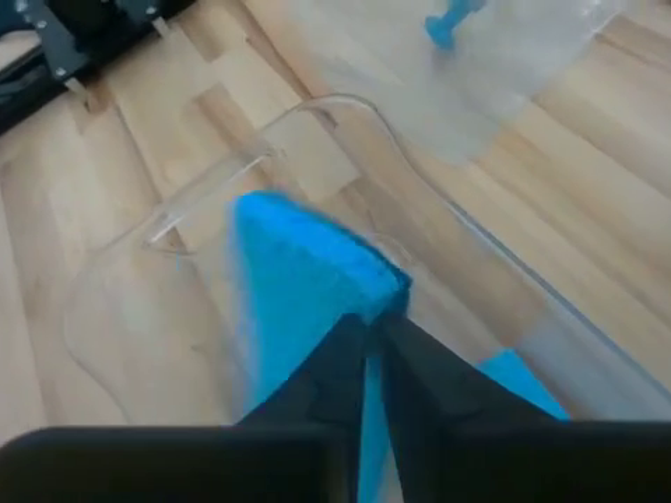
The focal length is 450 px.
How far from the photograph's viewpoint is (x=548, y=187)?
274 mm

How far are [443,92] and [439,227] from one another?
110 millimetres

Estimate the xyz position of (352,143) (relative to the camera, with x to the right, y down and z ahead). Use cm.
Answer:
(1.3, -7.9, 33.0)

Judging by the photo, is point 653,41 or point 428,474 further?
point 653,41

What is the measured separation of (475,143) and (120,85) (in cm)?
34.9

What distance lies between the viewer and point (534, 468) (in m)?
0.042

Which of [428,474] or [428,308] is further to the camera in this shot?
[428,308]

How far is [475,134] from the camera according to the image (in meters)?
0.305

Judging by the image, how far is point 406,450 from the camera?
8.2 centimetres

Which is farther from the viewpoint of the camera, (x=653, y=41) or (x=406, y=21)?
(x=406, y=21)

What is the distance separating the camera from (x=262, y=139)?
0.357 metres

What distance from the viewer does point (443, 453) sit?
0.208ft

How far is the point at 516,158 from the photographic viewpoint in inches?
11.38

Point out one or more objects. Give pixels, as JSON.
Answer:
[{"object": "sponge", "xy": [304, 285]}]

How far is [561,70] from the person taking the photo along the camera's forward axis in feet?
1.015

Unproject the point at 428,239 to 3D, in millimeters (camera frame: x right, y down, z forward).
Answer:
(57, -7, 281)

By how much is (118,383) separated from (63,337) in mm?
67

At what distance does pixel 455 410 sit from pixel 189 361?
25.7cm
